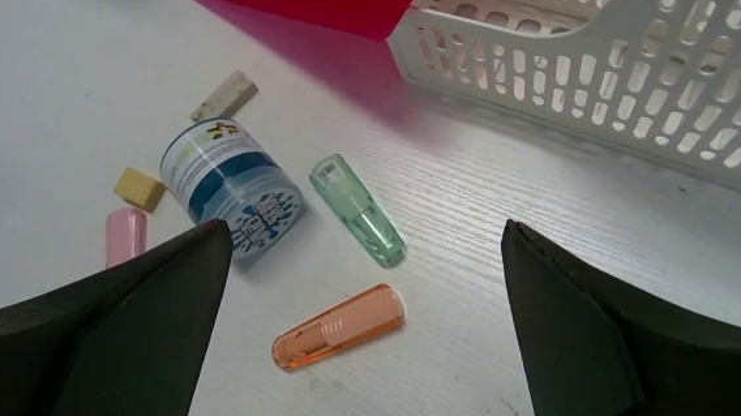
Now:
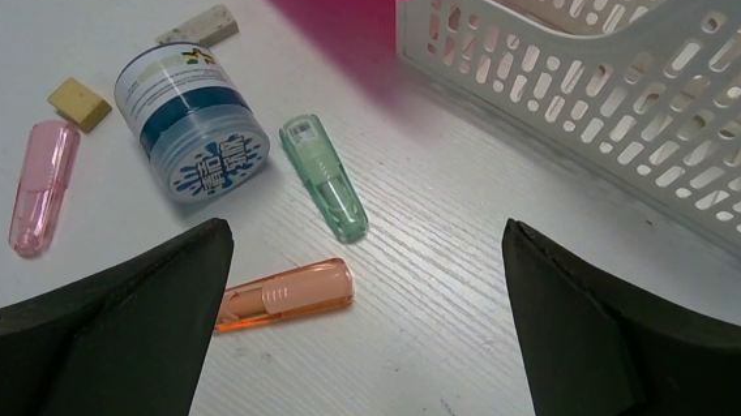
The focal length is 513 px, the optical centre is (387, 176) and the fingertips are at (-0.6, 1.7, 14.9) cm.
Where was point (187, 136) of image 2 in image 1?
[227, 204]
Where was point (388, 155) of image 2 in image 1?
[412, 176]
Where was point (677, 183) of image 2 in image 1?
[698, 147]
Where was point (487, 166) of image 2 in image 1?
[508, 166]
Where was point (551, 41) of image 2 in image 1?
[530, 43]
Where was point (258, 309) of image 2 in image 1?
[321, 343]
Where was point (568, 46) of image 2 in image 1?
[547, 44]
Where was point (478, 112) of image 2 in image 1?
[490, 116]
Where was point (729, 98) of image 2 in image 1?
[712, 66]
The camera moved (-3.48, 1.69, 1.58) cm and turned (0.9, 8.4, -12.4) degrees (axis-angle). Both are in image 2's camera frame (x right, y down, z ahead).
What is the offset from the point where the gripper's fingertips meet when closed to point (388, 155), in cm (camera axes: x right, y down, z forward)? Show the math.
In image 1: (412, 176)
Lens distortion: small
Without the rotation = (412, 176) rotated by (-0.9, -8.4, 12.4) degrees = (336, 181)
Parallax in x = 336 - 388 = -52 px
Pixels from centre = 336 - 387 = -51 px
Depth = (focal length * move right - pixels from centre * move ahead) / parallax = (513 * (-3.48) - (-51) * 1.58) / (-52) = (-1785.24 - (-80.58)) / (-52) = -1704.66 / (-52) = 32.8 cm
Right of the camera = (x - centre x) * depth / focal length = (388 - 387) * 32.8 / 513 = 0.1 cm
Down from the camera = (y - centre y) * depth / focal length = (155 - 176) * 32.8 / 513 = -1.3 cm
Offset = (right, down, depth) - fingertips = (0.1, -1.3, 32.8) - (-0.6, 1.7, 14.9) = (0.7, -3.0, 17.9) cm
Between the fingers? no
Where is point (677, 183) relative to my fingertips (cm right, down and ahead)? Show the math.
In image 1: (698, 147)
Lens distortion: small
Without the rotation = (698, 147) rotated by (-0.9, -8.4, 12.4) degrees = (602, 212)
Parallax in x = 602 - 677 = -75 px
Pixels from centre = 602 - 387 = 215 px
Depth = (focal length * move right - pixels from centre * move ahead) / parallax = (513 * (-3.48) - 215 * 1.58) / (-75) = (-1785.24 - 339.7) / (-75) = -2124.94 / (-75) = 28.3 cm
Right of the camera = (x - centre x) * depth / focal length = (677 - 387) * 28.3 / 513 = 16.0 cm
Down from the camera = (y - centre y) * depth / focal length = (183 - 176) * 28.3 / 513 = 0.4 cm
Offset = (right, down, depth) - fingertips = (16.0, 0.4, 28.3) - (-0.6, 1.7, 14.9) = (16.6, -1.3, 13.4) cm
Between the fingers? no
